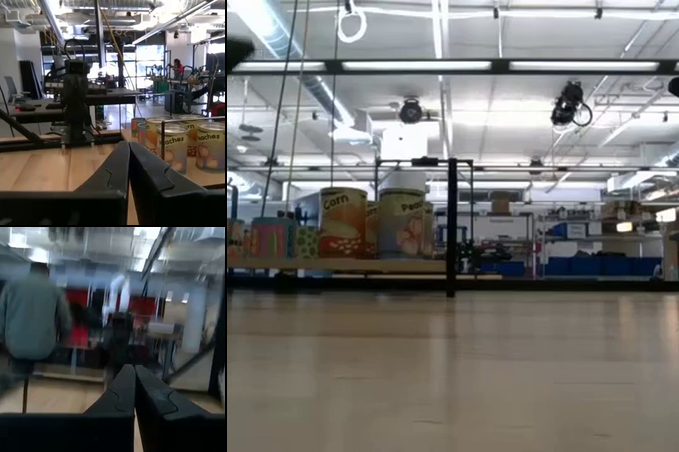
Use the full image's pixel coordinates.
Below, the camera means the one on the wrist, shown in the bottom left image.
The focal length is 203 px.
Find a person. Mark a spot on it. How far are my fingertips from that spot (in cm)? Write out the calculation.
Where the fingertips would meet: at (137, 376), depth ≈ 11.0 cm
Person: at (33, 314), depth ≈ 184.1 cm
Forward = object depth - fingertip depth = 184.1 - 11.0 = 173.1 cm
Right of the fingertips ≈ -79.0 cm
Down from the fingertips ≈ -26.2 cm
Distance = sqrt(forward^2 + right^2 + down^2) = sqrt(173.1^2 + (-79.0)^2 + (-26.2)^2) = 192.1 cm
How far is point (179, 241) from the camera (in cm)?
432.8
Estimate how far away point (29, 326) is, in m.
1.855
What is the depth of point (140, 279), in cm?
481.1
